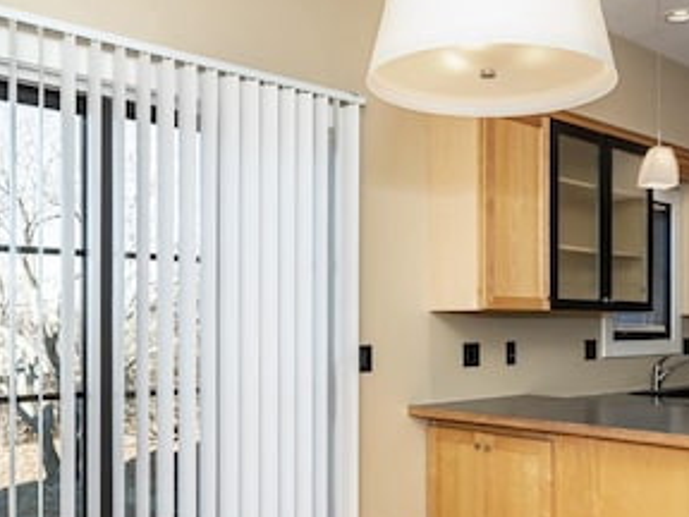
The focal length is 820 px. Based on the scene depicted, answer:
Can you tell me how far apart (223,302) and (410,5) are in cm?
150

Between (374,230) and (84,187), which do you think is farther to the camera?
(374,230)

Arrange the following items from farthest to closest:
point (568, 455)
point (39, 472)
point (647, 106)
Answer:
1. point (647, 106)
2. point (568, 455)
3. point (39, 472)

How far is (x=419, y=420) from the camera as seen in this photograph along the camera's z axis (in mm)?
3417

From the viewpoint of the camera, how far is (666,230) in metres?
4.84

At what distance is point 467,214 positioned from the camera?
334 cm

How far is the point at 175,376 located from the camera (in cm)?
272

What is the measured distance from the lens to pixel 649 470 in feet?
8.55

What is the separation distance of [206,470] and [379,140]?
146cm

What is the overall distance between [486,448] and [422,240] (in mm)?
912

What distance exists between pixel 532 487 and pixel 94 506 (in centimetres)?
155

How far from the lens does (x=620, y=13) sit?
3790 millimetres

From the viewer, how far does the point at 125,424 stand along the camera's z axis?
2613 millimetres

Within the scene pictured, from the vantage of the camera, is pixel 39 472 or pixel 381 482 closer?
pixel 39 472

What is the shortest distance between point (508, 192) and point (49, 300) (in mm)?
1826

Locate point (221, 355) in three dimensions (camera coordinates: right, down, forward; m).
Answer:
(-0.41, 0.33, 2.81)

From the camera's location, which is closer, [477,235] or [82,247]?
[82,247]

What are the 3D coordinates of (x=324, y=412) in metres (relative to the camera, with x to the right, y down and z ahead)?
(-0.07, 0.59, 3.07)

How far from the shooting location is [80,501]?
2.52 meters

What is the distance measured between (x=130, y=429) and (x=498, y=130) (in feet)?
6.00

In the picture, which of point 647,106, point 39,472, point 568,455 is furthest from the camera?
point 647,106

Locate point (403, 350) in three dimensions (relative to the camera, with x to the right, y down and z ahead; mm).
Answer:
(249, 387, 3375)

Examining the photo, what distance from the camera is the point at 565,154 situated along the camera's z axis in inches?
142
